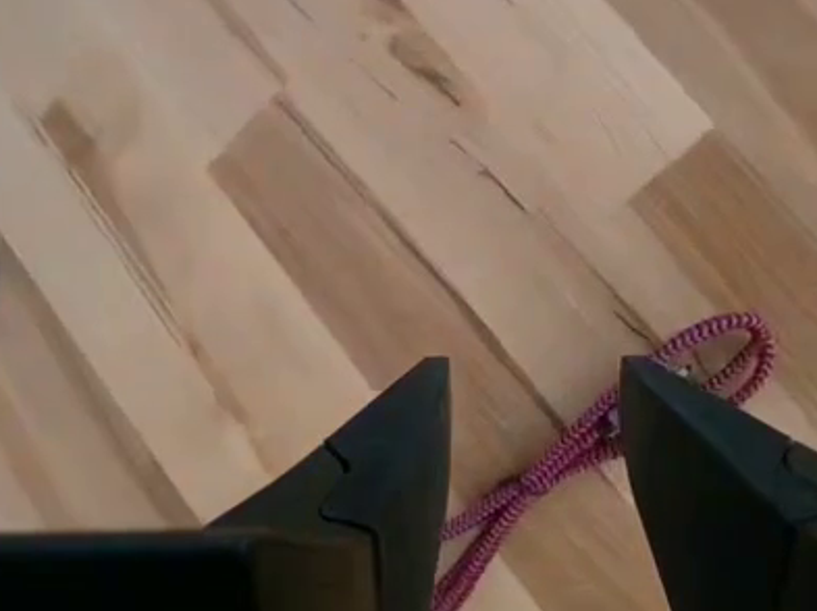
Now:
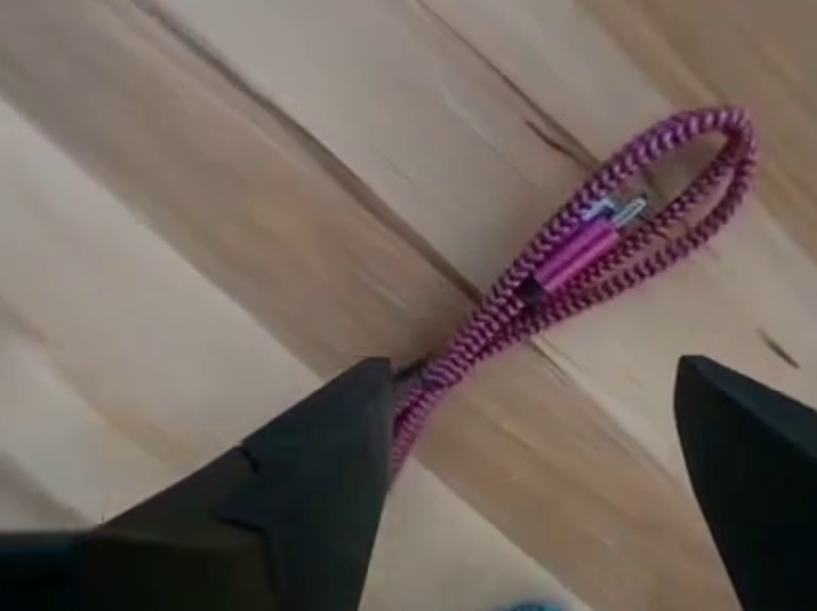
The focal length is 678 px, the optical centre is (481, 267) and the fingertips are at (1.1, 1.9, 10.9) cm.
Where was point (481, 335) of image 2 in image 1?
[565, 455]
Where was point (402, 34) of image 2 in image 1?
[539, 249]
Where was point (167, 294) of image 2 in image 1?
[343, 398]
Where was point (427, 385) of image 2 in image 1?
[521, 488]
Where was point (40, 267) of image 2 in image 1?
[262, 367]
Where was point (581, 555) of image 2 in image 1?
out of view
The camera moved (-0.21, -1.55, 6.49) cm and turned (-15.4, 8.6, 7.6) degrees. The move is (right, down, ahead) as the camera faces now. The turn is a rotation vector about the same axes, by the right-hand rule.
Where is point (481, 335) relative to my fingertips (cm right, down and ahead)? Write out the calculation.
In image 1: (565, 455)
Lens distortion: small
With the camera's turn undone = (565, 455) rotated by (15.4, -8.6, -7.6) degrees = (473, 262)
Shift in y = 262 - 335 = -73 px
Pixels from centre = 262 - 267 = -5 px
Depth = (focal length * move down - pixels from centre * move ahead) / shift = (678 * (-1.55) - (-5) * 6.49) / (-73) = (-1050.9 - (-32.45)) / (-73) = -1018.45 / (-73) = 14.0 cm
Right of the camera = (x - centre x) * depth / focal length = (481 - 481) * 14.0 / 678 = 0.0 cm
Down from the camera = (y - centre y) * depth / focal length = (335 - 267) * 14.0 / 678 = 1.4 cm
From the fingertips = (right, down, depth) - fingertips = (0.0, 1.4, 14.0) - (1.1, 1.9, 10.9) = (-1.1, -0.5, 3.1) cm
Between the fingers? no
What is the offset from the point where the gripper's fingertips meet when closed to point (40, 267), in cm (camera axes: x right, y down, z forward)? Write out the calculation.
In image 1: (262, 367)
Lens distortion: small
With the camera's turn undone = (262, 367) rotated by (15.4, -8.6, -7.6) degrees = (149, 221)
Shift in x = 149 - 40 = 109 px
Pixels from centre = 149 - 481 = -332 px
Depth = (focal length * move right - pixels from centre * move ahead) / shift = (678 * (-0.21) - (-332) * 6.49) / 109 = (-142.38 - (-2154.68)) / 109 = 2012.3 / 109 = 18.5 cm
Right of the camera = (x - centre x) * depth / focal length = (40 - 481) * 18.5 / 678 = -12.0 cm
Down from the camera = (y - centre y) * depth / focal length = (267 - 267) * 18.5 / 678 = 0.0 cm
From the fingertips = (right, down, depth) - fingertips = (-12.0, 0.0, 18.5) - (1.1, 1.9, 10.9) = (-13.1, -1.9, 7.6) cm
Between the fingers? no
